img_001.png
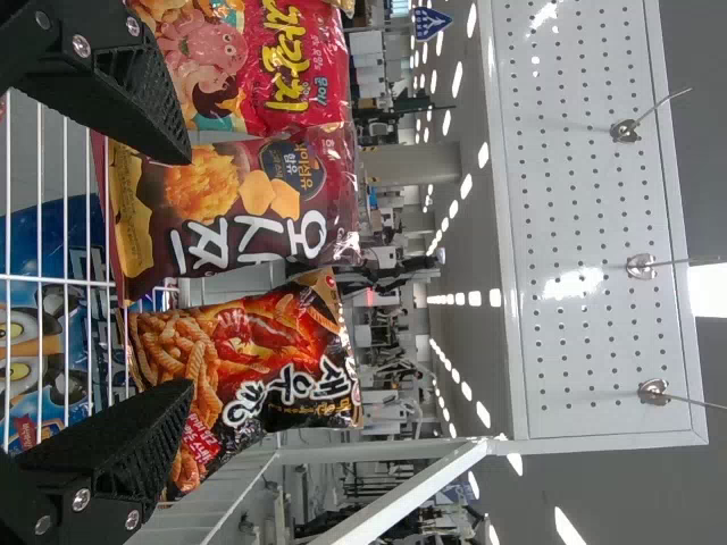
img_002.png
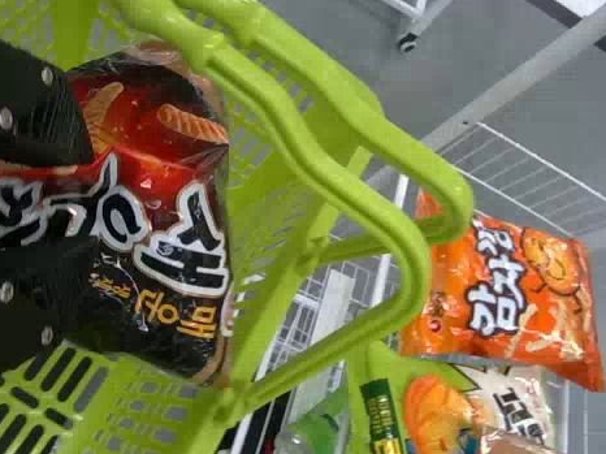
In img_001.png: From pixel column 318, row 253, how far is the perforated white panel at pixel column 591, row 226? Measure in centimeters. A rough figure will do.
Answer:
29 cm
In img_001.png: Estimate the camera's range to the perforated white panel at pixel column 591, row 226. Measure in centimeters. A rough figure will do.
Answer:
47 cm
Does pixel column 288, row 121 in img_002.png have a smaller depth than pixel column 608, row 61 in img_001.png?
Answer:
yes
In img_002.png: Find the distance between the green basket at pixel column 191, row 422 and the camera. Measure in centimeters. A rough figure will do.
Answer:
23 cm
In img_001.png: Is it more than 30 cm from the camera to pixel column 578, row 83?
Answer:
yes
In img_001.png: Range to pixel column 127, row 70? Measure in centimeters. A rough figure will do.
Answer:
12 cm
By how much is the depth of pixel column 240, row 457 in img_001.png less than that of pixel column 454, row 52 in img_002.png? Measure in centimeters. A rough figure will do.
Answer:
145 cm
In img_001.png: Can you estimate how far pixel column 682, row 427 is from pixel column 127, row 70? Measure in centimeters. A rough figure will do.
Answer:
54 cm
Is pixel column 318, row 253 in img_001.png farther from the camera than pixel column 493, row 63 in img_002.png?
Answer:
no
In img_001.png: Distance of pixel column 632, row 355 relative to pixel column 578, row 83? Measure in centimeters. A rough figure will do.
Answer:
30 cm
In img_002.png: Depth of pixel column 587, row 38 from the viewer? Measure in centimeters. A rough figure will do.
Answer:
42 cm
